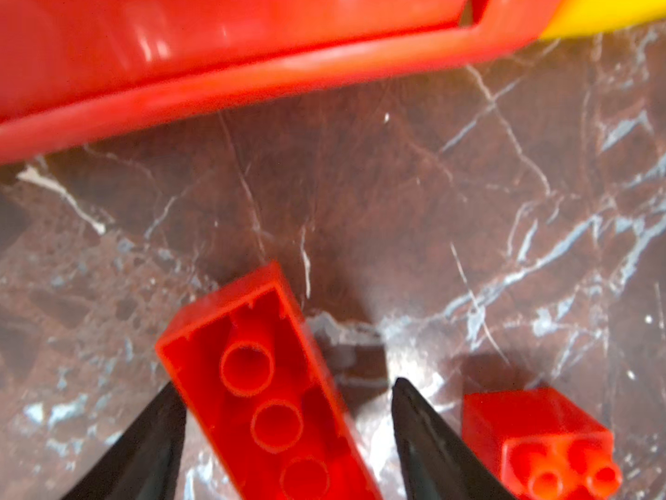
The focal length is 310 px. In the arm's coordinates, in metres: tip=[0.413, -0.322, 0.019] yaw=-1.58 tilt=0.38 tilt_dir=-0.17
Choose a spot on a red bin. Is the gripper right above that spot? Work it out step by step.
Red bin: pixel (182, 38)
Going straight down, the gripper lands at: (287, 387)
Gap right in the picture ≈ -0.019 m
Gap up in the picture ≈ 0.082 m
Picture right, in the arm's axes = (cos(yaw), sin(yaw)) = (cos(-1.58), sin(-1.58)) = (-0.009, -1.000)
Picture up, in the arm's axes = (-sin(yaw), cos(yaw)) = (1.000, -0.009)
Move = gap right * picture right + gap up * picture up = -0.019 * (-0.009, -1.000) + 0.082 * (1.000, -0.009) = (0.082, 0.018) m
New position = tip + move = (0.413, -0.322) + (0.082, 0.018) = (0.495, -0.304) m
Length of the move = sqrt(0.082^2 + 0.018^2) = 0.084 m
Lined up (within 0.02 m)? 0.084 >= 0.02, so no
